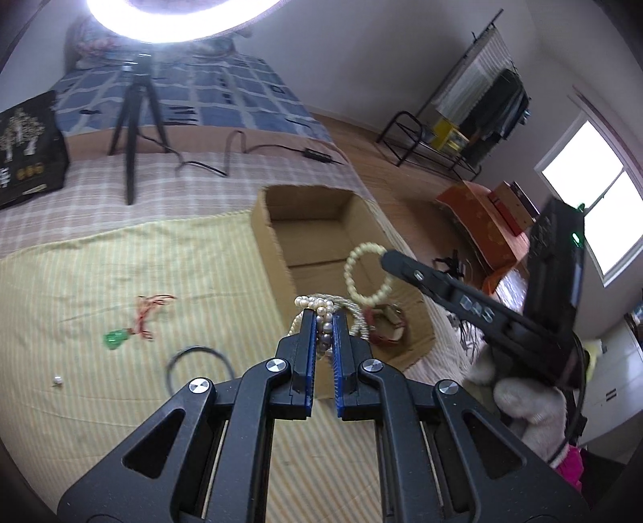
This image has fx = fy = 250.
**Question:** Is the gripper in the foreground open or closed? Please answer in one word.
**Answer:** Closed

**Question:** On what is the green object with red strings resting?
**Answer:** On the yellow striped cloth

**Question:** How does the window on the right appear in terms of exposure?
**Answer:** Overexposed and bright white

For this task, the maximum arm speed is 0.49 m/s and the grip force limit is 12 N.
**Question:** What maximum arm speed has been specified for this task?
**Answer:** The maximum arm speed is specified as 0.49 m/s.

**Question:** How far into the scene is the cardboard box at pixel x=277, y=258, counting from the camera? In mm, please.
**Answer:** 248

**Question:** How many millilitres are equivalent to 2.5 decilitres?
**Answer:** There are 250 millilitres in 2.5 decilitres.

